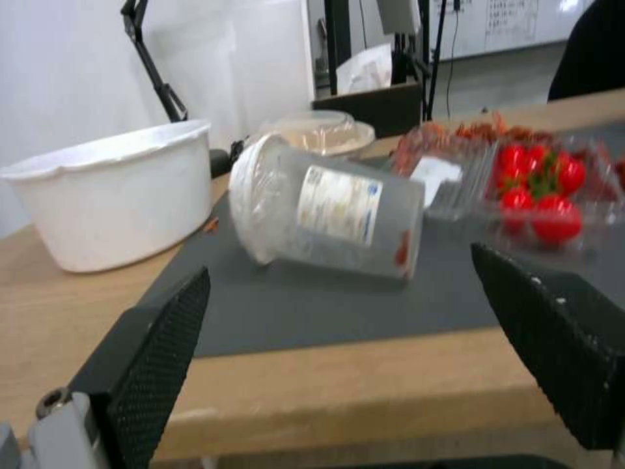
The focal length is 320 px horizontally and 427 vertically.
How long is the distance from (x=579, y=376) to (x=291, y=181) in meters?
0.20

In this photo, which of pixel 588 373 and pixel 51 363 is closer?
pixel 588 373

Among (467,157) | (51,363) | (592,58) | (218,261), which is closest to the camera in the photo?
(51,363)

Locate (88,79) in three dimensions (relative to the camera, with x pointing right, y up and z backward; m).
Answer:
(-0.523, 0.279, -0.750)

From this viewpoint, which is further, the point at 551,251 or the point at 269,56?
the point at 269,56

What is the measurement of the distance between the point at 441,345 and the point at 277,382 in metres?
0.10

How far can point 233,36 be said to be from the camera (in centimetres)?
71.3

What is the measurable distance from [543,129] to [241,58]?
59.8 cm

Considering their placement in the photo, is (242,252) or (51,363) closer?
(51,363)

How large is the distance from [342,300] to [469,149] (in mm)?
280

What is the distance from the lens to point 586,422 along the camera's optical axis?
72 mm

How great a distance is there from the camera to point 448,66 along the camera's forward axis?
103.83 inches

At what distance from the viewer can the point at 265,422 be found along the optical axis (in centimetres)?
17.5

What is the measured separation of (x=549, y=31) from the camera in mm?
2427

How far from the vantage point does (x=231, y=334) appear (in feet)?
0.76

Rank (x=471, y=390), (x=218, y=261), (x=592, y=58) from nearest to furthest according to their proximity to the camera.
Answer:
(x=471, y=390), (x=218, y=261), (x=592, y=58)

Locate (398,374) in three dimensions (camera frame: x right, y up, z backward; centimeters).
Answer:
(5.0, -5.8, -18.1)

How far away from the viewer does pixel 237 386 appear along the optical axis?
0.630 ft

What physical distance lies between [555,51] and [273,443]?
340.4 cm

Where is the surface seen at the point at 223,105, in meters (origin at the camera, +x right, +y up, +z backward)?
(-0.208, 0.235, -0.764)

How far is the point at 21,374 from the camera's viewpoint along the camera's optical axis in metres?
0.23

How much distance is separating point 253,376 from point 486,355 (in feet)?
0.45

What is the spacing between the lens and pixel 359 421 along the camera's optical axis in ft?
0.56
